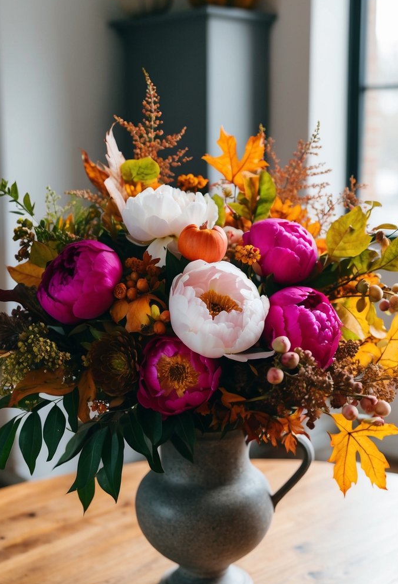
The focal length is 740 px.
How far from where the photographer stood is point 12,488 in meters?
1.36

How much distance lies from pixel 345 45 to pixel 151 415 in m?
2.56

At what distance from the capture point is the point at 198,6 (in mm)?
2864

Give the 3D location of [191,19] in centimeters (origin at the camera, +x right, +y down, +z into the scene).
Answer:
(-3, -102, 279)

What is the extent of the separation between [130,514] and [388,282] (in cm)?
194

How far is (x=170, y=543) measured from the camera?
95 cm

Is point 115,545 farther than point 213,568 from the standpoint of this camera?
Yes

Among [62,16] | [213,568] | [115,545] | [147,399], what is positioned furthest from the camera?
[62,16]

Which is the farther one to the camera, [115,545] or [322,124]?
[322,124]

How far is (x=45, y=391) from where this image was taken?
0.85 m

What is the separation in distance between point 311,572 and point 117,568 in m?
0.28

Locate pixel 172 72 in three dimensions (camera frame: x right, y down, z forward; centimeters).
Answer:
(-10, -85, 289)

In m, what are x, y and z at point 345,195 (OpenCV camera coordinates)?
(0.20, -0.13, 0.99)

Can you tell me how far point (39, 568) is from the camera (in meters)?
1.10

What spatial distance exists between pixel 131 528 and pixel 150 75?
2217 millimetres

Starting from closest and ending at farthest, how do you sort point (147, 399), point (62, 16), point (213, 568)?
point (147, 399) < point (213, 568) < point (62, 16)

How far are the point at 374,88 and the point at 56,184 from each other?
137cm

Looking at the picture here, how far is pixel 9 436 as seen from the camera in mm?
874

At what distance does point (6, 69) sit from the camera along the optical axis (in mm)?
2686

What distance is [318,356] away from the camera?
823 millimetres

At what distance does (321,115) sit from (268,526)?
2.27 m

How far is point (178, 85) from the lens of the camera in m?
2.88
